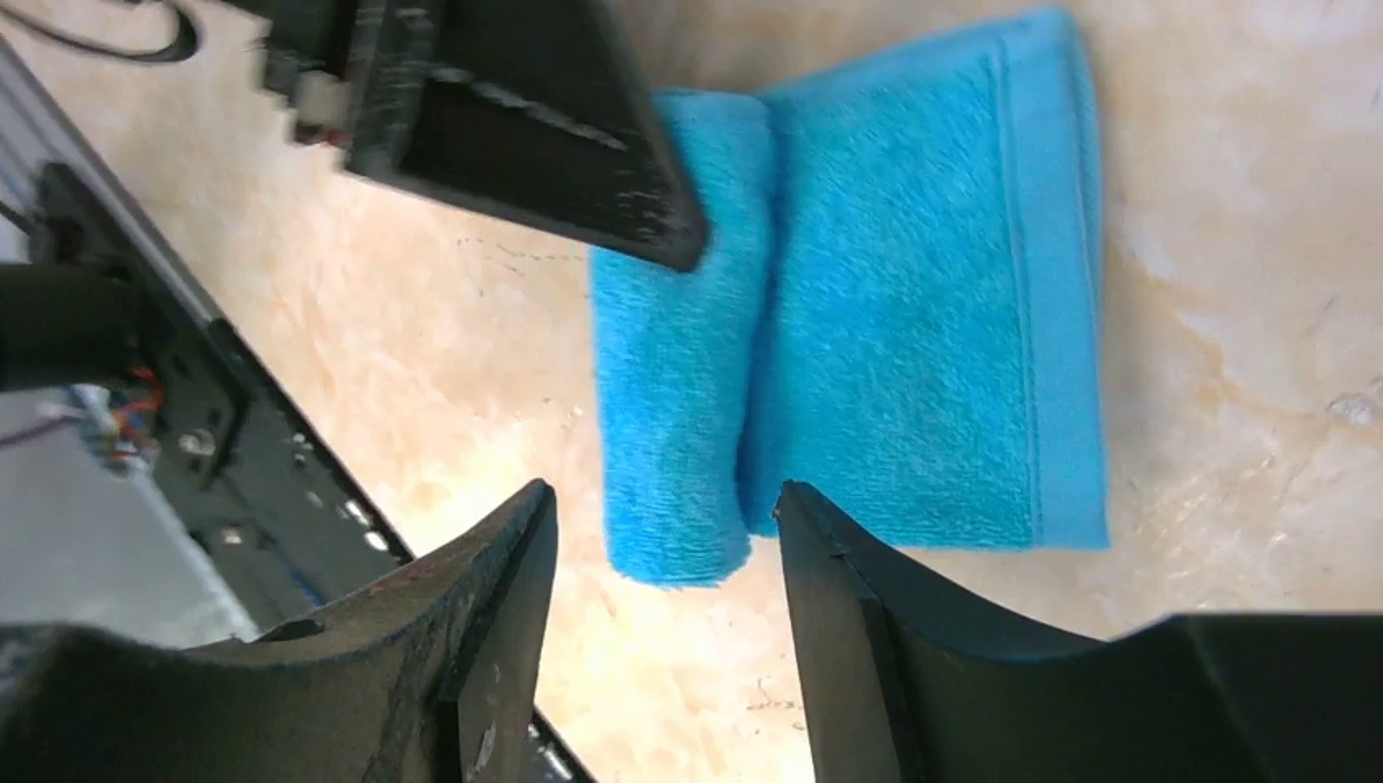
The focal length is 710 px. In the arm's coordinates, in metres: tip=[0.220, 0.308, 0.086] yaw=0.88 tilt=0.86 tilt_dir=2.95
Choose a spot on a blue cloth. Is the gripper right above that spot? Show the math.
Blue cloth: pixel (909, 211)
Where the gripper would land: (775, 444)
Gap right in the picture: about 0.034 m
Gap up in the picture: about 0.062 m
Picture right, in the arm's axes = (cos(yaw), sin(yaw)) = (cos(0.88), sin(0.88)) = (0.637, 0.771)
Picture up, in the arm's axes = (-sin(yaw), cos(yaw)) = (-0.771, 0.637)
Move = gap right * picture right + gap up * picture up = 0.034 * (0.637, 0.771) + 0.062 * (-0.771, 0.637) = (-0.026, 0.066) m
Target = tip + move = (0.220, 0.308) + (-0.026, 0.066) = (0.194, 0.374) m
Distance to move = sqrt((-0.026)^2 + 0.066^2) = 0.071 m
Lined up (within 0.02 m)? 0.071 >= 0.02, so no
